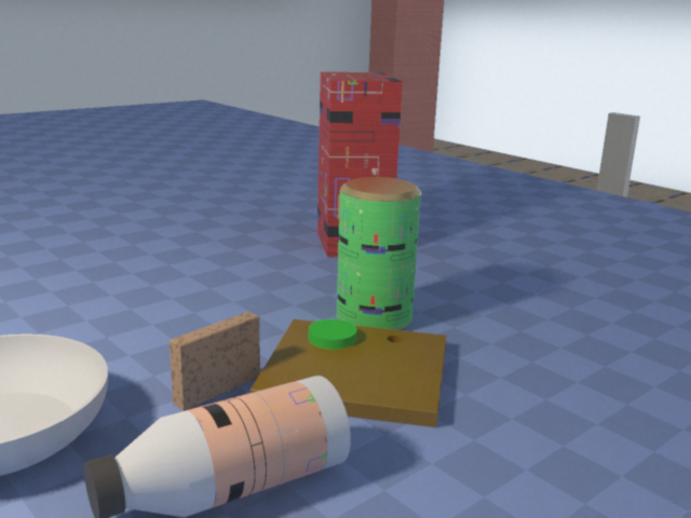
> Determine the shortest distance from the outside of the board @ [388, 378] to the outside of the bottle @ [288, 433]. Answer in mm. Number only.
30
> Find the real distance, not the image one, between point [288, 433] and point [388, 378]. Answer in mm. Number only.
137
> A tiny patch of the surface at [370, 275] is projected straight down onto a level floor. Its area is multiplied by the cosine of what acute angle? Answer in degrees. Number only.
90
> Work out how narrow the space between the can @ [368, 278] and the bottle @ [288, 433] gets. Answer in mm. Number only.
154
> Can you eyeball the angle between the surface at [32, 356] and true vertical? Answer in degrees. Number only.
24
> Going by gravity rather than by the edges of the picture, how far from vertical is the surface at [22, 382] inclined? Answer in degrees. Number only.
51
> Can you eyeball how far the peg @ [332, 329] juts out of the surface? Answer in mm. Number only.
8
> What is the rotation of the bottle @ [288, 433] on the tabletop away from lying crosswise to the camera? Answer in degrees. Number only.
32
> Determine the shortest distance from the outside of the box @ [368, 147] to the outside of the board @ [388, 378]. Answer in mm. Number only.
188
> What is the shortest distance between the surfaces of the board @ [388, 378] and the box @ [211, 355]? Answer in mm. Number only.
4
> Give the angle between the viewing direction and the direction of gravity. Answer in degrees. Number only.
70
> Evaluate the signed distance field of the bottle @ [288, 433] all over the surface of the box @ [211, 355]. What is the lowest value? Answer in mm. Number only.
64
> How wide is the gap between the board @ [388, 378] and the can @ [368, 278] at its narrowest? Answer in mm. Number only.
5
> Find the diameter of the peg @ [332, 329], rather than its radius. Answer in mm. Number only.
38
